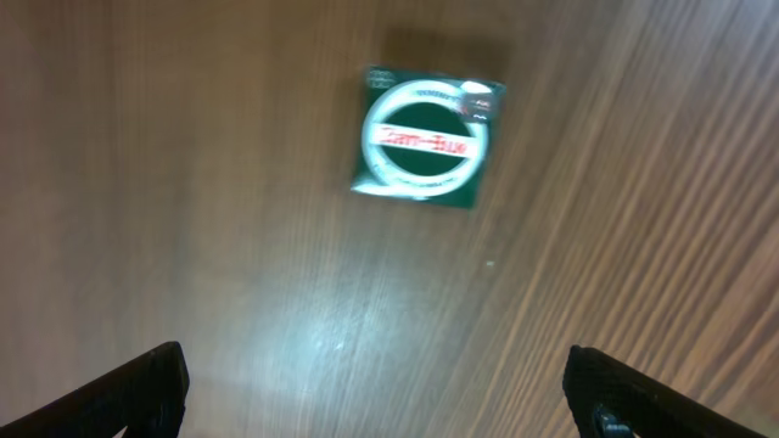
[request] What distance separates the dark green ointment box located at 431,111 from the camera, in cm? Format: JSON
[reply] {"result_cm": 18.5}
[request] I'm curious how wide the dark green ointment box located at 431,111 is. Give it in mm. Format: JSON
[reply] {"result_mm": 63}
